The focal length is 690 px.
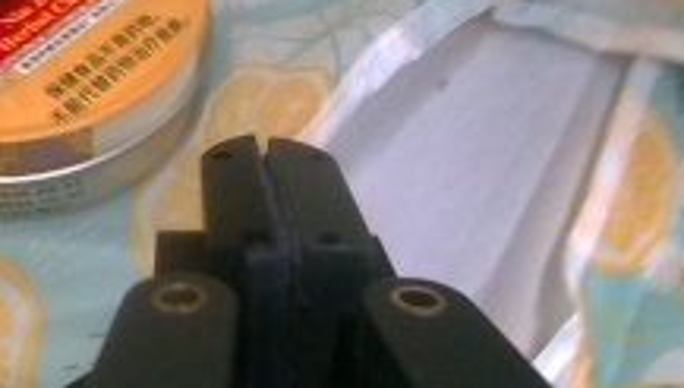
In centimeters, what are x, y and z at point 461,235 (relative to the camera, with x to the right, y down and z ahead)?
(2.7, 1.0, 16.6)

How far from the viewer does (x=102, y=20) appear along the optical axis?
0.410ft

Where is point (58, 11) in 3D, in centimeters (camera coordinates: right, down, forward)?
(-5.2, -3.4, 12.3)

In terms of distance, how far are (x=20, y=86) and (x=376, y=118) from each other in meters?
0.082

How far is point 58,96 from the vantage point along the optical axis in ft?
0.380

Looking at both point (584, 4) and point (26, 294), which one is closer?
point (26, 294)

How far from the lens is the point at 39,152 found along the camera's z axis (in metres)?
0.114

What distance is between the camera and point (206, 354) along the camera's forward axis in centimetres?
6.7

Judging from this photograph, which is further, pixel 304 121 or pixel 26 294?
pixel 304 121

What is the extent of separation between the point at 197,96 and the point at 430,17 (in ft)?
0.220

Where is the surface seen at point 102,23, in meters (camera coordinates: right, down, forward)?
(-0.045, -0.032, 0.125)

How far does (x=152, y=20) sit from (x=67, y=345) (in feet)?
0.209

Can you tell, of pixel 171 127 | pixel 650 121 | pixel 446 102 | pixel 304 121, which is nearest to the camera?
pixel 171 127

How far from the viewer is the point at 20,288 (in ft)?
0.397

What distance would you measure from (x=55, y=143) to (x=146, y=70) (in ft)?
0.073

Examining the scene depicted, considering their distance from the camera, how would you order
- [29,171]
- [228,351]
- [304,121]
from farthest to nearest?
[304,121]
[29,171]
[228,351]

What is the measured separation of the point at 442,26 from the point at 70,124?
0.337 feet

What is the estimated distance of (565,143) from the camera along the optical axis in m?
0.188

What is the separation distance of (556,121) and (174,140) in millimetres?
101

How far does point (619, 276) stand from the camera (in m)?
0.178

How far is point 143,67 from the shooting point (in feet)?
0.409

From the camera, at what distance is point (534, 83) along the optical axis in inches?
7.56

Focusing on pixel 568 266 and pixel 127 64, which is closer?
pixel 127 64
